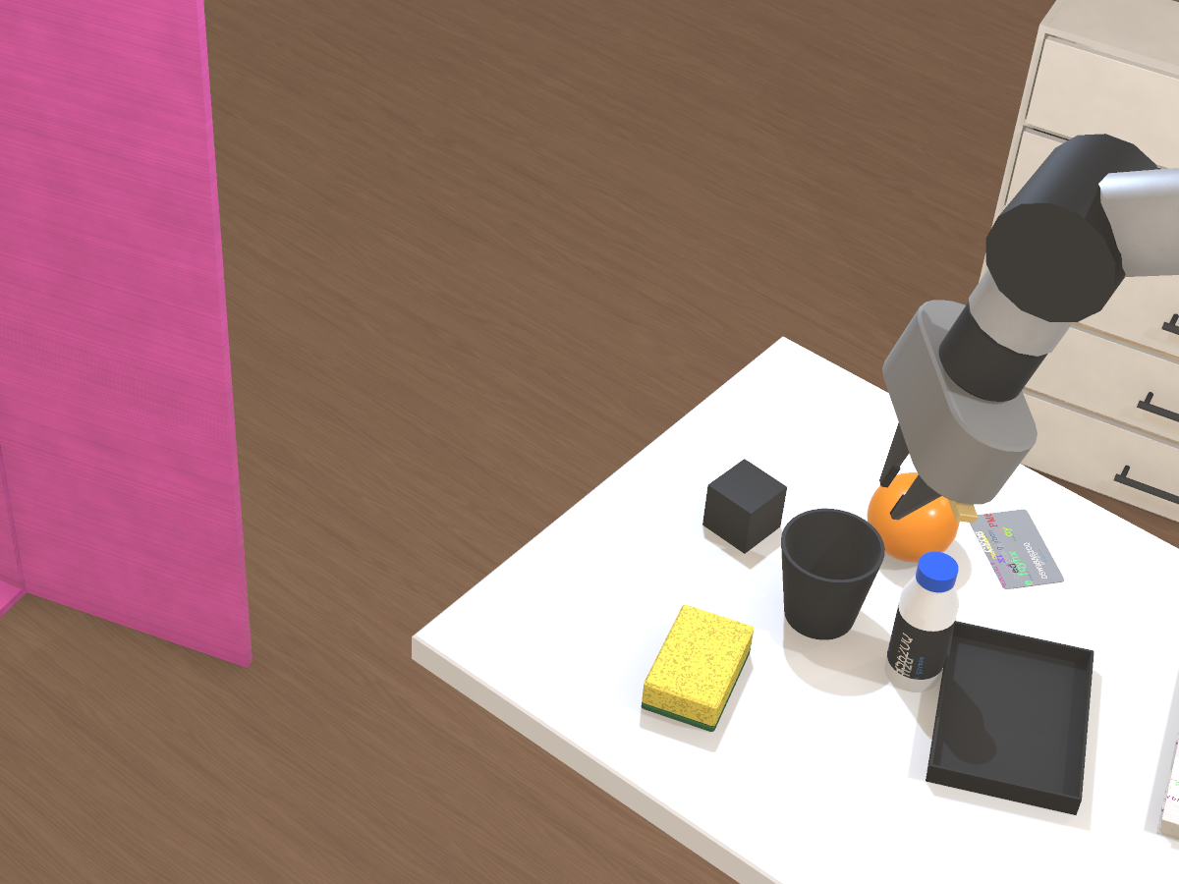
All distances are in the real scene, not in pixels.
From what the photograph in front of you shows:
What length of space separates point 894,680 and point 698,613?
6.31 inches

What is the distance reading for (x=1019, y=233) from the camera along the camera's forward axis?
108.1cm

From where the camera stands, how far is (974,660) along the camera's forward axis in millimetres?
1630

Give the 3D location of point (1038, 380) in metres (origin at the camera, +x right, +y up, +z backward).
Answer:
(0.655, 0.090, -3.035)

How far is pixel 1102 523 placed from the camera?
1.760 m

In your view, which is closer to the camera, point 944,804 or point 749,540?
point 944,804

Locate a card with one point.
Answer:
(1016, 549)

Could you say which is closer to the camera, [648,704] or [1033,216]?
[1033,216]

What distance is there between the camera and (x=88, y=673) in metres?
2.743

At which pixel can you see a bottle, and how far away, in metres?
(924, 625), 1.556 metres

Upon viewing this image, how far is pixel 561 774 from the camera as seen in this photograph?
8.746 ft

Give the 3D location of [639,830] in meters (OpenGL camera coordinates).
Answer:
(0.062, -0.488, -2.608)

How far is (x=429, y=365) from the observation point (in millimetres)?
3244

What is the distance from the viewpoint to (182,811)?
2587 millimetres

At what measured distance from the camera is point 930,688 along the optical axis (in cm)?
160.8

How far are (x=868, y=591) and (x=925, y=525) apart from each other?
0.085 meters

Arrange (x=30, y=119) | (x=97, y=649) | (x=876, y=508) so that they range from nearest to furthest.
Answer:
(x=876, y=508)
(x=30, y=119)
(x=97, y=649)

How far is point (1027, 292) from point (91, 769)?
1821 millimetres
